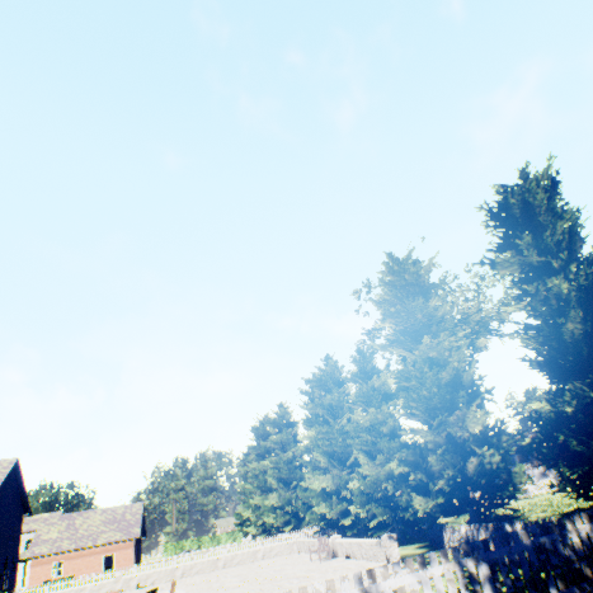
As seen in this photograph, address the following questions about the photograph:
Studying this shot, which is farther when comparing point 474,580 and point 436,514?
point 436,514

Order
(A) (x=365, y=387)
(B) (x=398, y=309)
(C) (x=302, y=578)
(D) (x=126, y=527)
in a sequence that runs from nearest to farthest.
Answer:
(C) (x=302, y=578)
(B) (x=398, y=309)
(A) (x=365, y=387)
(D) (x=126, y=527)

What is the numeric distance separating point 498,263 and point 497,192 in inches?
119

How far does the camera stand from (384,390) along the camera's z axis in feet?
73.5

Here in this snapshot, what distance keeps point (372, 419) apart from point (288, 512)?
666 inches

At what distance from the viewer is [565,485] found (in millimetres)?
10566

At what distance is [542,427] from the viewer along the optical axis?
10.5 metres

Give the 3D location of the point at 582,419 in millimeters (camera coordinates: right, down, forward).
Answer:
(7804, 3362, 10006)

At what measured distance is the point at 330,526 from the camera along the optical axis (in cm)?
2407

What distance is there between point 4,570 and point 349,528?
104 ft

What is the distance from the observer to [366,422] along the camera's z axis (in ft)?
69.0

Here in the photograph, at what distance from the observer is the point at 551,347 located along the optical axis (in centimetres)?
1169

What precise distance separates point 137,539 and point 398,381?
45.7 meters

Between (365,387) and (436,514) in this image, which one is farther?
(365,387)

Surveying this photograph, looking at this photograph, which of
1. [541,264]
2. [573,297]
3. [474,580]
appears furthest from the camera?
[541,264]

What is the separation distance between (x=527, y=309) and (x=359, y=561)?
1246cm

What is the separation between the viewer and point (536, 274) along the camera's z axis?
1277 cm

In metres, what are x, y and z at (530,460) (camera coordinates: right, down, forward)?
(26.30, 18.44, 41.42)

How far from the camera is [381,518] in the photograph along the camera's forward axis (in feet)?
61.0

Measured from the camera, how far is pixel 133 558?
1863 inches

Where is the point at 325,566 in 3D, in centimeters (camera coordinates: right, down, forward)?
(130, 1189, 1666)

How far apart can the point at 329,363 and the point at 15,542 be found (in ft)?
112
